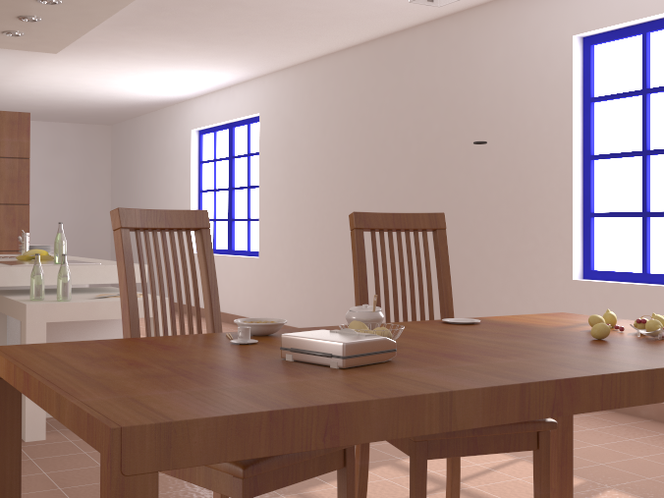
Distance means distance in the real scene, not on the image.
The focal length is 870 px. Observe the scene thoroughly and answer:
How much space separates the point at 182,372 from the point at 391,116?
5293 mm

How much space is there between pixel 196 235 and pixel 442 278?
0.84 metres

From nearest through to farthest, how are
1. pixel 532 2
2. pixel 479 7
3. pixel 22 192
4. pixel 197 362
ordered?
pixel 197 362
pixel 532 2
pixel 479 7
pixel 22 192

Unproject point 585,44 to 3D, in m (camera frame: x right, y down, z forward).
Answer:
(1.49, -1.21, 5.22)

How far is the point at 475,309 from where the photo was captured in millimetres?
5932

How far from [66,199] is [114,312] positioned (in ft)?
27.8

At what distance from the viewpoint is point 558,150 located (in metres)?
5.30

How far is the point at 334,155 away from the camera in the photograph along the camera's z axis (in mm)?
7399

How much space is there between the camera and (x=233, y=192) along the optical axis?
9317 mm

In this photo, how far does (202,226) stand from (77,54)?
5.40 metres

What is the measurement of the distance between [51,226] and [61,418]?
1131cm

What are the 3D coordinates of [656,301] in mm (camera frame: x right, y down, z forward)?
(1707, 272, 4746)

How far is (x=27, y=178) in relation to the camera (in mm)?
7358

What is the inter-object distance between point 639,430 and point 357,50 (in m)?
3.85

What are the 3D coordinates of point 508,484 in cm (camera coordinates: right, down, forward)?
(69, 93, 352)

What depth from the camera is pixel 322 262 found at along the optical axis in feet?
24.9

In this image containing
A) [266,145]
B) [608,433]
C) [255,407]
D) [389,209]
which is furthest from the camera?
[266,145]

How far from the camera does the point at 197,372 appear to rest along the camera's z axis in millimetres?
1617

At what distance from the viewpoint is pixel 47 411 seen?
1454 millimetres

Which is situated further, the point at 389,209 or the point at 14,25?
the point at 389,209

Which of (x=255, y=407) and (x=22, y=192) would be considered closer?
(x=255, y=407)

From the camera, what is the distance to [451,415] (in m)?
1.48

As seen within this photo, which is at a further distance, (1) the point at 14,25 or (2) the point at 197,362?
(1) the point at 14,25
